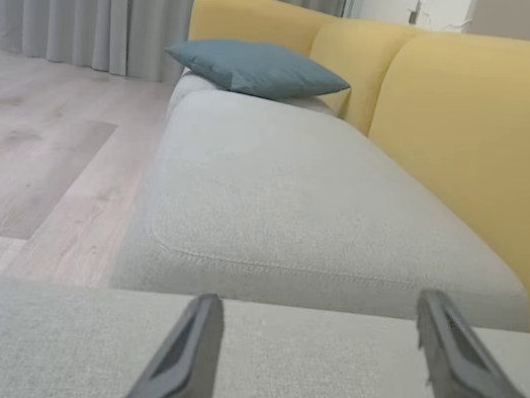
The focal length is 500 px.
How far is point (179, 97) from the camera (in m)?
1.59
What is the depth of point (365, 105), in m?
1.67
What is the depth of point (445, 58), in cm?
120.6
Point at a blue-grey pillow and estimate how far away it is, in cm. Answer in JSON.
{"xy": [260, 69], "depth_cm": 157.4}
